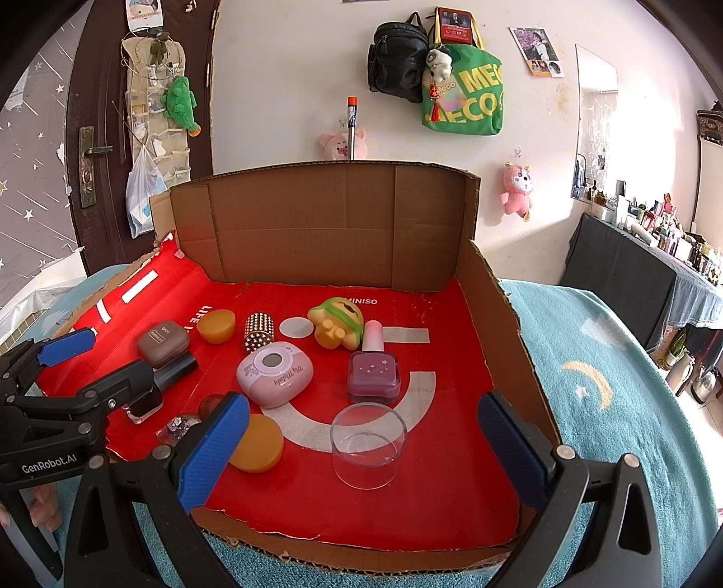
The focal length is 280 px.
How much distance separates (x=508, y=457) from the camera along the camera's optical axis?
0.075 metres

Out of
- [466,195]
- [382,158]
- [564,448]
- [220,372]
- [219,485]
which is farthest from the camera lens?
[382,158]

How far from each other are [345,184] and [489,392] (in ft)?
0.736

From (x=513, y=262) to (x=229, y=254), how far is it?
1.268 meters

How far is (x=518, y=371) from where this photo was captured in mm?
121

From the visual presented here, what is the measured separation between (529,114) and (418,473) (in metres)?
1.345

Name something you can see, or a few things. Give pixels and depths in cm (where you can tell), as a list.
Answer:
- small glittery ball (179, 428): 12.2 cm
- orange disc (258, 443): 13.3 cm
- pink compact (274, 372): 16.8 cm
- clear round cup (367, 444)
- teal blanket (610, 407)

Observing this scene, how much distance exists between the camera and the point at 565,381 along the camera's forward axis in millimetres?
189

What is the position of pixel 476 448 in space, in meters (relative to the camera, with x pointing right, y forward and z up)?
(0.070, 0.144, -0.082)

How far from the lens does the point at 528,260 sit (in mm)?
1166

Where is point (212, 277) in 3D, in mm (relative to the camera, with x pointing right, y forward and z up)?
(-195, 320, 48)

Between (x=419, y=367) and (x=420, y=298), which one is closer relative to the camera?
(x=419, y=367)

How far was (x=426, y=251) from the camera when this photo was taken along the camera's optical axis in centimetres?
27.0

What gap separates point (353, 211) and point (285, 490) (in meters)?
0.241

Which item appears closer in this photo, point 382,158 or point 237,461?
point 237,461

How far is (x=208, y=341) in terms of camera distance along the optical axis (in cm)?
21.7

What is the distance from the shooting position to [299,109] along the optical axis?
0.917 metres

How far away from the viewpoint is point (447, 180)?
22.8 cm
